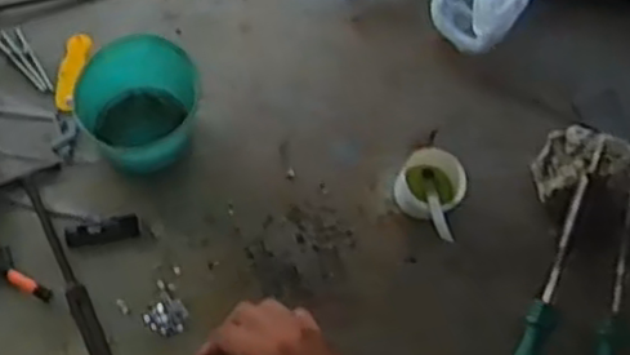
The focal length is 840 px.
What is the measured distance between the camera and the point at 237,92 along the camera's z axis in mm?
961

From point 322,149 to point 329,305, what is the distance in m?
0.175

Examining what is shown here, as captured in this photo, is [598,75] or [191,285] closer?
[191,285]

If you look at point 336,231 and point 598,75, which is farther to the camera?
point 598,75

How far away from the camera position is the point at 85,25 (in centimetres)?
97.7

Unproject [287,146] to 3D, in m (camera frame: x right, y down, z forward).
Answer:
(-0.032, -0.035, 0.959)

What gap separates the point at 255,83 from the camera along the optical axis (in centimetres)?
96.7

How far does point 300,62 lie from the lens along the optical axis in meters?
0.979

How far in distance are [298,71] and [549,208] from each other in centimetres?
31.7

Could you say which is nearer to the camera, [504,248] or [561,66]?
[504,248]

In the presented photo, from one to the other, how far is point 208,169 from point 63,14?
0.860ft

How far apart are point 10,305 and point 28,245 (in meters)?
0.066

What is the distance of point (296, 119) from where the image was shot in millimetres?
965

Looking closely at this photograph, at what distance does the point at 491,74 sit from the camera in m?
1.034

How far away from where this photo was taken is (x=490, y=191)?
0.959 meters

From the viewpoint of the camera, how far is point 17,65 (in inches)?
37.18

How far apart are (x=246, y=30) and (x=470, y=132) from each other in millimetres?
292

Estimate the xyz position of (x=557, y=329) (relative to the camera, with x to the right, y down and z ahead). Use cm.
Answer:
(24.5, 15.5, 89.3)

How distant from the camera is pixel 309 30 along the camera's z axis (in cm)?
99.4

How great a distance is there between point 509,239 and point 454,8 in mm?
284

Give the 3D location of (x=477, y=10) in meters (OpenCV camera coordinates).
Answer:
(0.191, -0.198, 1.023)
